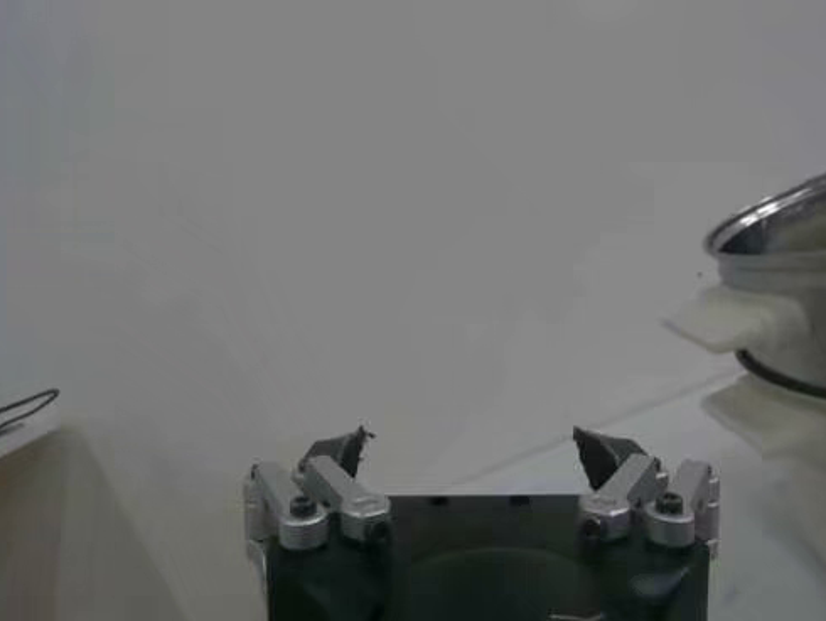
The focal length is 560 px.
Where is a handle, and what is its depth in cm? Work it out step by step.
Location: (732, 319)
Endpoints: (670, 318), (806, 318)
Apparent size = 806 - 670 = 136 px
Real size ≈ 7.6 cm
Distance from the camera = focal length * real size / apparent size = 560 * 7.6 / 136 = 31.3 cm
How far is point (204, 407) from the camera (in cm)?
65.2
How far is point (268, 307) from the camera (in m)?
0.63
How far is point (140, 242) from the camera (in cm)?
61.2
